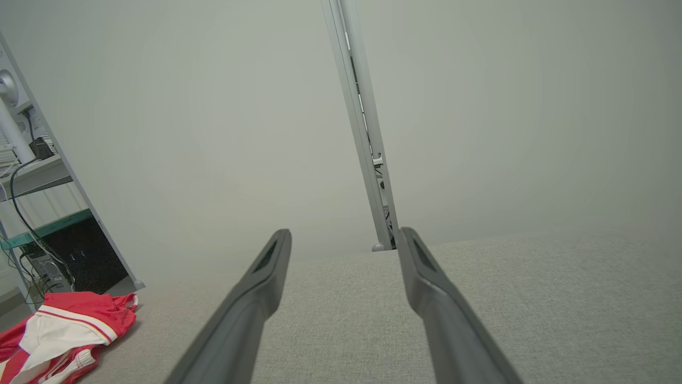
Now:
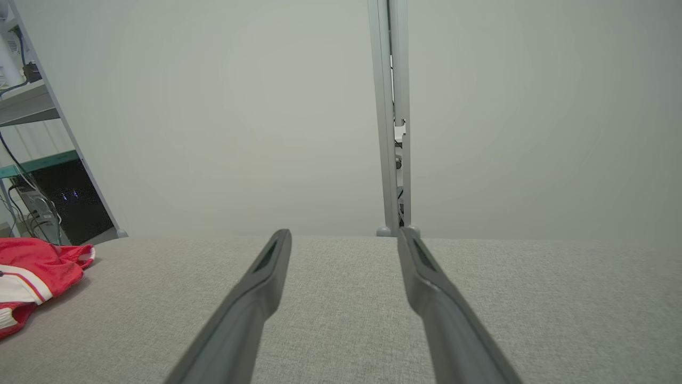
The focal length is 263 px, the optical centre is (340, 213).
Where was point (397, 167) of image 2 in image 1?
[381, 187]
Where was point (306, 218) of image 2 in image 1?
[308, 246]
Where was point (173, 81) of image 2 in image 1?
[180, 145]
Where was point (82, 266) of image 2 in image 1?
[132, 311]
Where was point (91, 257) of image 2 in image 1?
[135, 303]
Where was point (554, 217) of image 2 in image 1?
[518, 215]
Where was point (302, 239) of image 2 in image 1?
[310, 263]
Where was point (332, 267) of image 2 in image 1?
[339, 280]
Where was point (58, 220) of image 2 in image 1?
[71, 280]
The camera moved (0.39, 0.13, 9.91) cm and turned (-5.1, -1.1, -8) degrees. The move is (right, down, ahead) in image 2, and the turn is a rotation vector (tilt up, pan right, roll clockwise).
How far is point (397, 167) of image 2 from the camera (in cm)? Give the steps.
In image 1: (381, 187)
Lens distortion: small
Corrected for the turn = (381, 187) rotated by (5.1, 1.1, 8) degrees = (392, 169)
Shift in x = 392 − 397 = -5 px, too small to triangulate
Depth by eye ≈ 61.9 cm
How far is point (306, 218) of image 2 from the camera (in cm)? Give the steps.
In image 1: (308, 246)
Lens distortion: small
Corrected for the turn = (308, 246) rotated by (5.1, 1.1, 8) degrees = (311, 218)
Shift in x = 311 − 306 = 5 px, too small to triangulate
Depth by eye ≈ 72.2 cm
